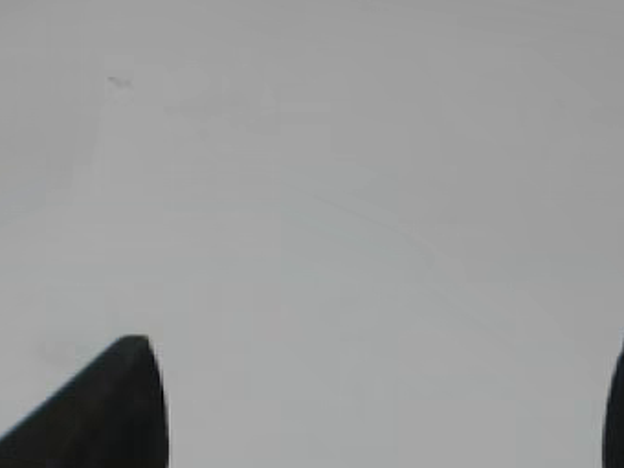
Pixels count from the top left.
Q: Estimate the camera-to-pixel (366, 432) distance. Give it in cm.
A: 34.8
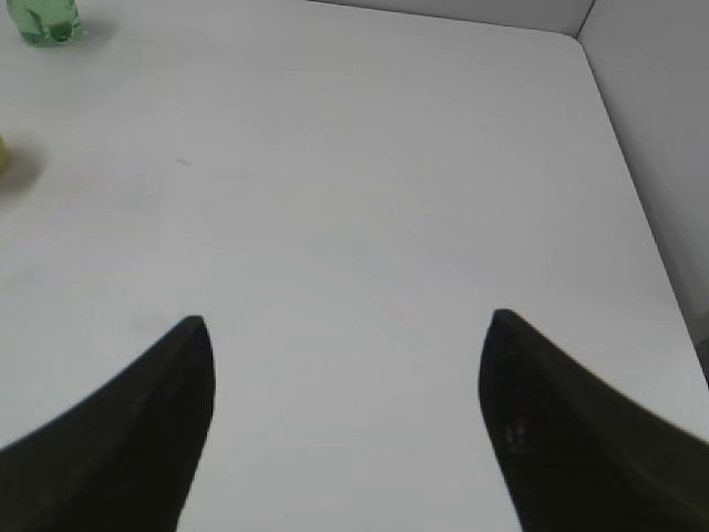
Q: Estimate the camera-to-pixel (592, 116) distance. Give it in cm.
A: 55.1
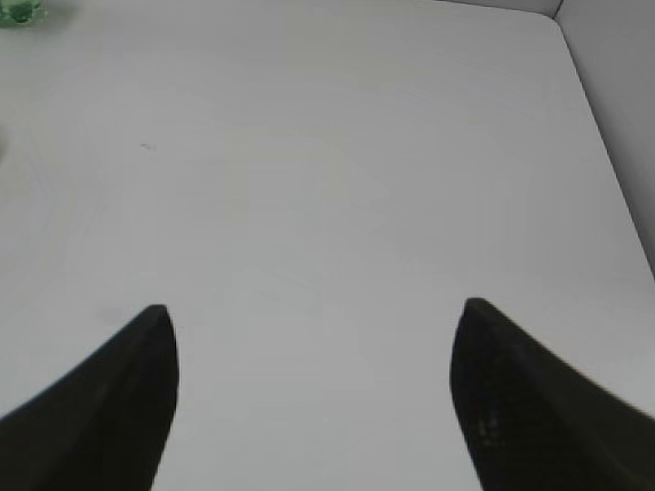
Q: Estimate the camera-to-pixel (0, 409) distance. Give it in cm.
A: 31.5
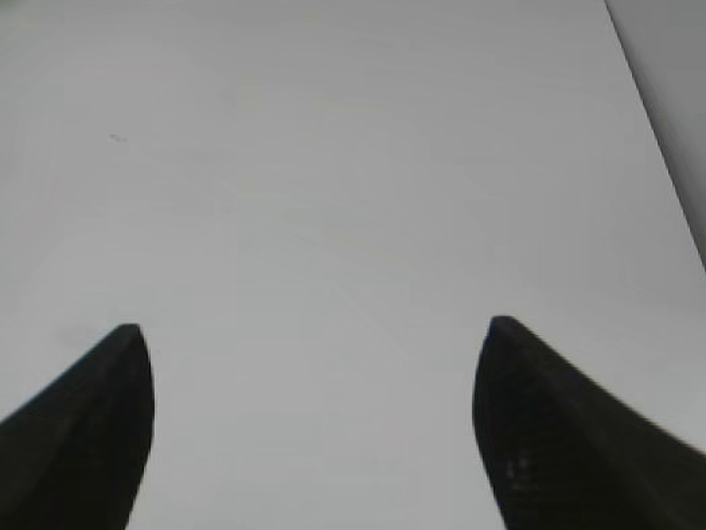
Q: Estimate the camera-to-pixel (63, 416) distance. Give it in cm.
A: 8.5
